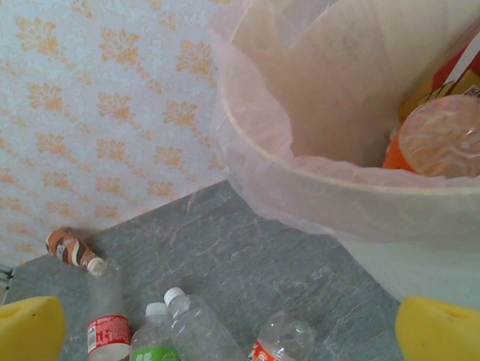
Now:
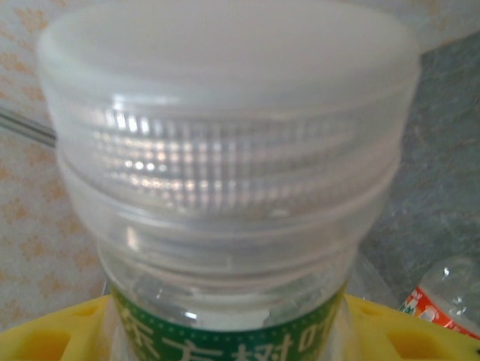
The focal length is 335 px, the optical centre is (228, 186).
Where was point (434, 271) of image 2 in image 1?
[266, 325]
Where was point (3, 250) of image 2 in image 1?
out of view
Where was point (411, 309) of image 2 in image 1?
[251, 357]
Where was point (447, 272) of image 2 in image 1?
[272, 324]
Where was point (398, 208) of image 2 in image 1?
[246, 281]
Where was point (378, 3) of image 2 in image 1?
hidden
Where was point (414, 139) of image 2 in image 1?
[254, 227]
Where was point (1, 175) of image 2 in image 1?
out of view
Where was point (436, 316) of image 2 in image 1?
[265, 358]
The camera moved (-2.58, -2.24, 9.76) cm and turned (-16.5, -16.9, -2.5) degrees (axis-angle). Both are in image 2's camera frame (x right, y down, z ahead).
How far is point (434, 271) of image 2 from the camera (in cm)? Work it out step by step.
Same point in image 1: (266, 325)
Lens distortion: small
Without the rotation = (266, 325) rotated by (16.5, 16.9, 2.5) degrees = (362, 231)
Disparity in x = 362 - 434 = -72 px
Pixels from centre = 362 - 228 = 134 px
Depth = (focal length * move right - pixels from centre * move ahead) / disparity = (335 * (-2.58) - 134 * 9.76) / (-72) = (-864.3 - 1307.84) / (-72) = -2172.14 / (-72) = 30.2 cm
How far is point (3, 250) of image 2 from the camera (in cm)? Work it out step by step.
Same point in image 1: out of view, so can't triangulate
Estimated depth ≈ 72.0 cm
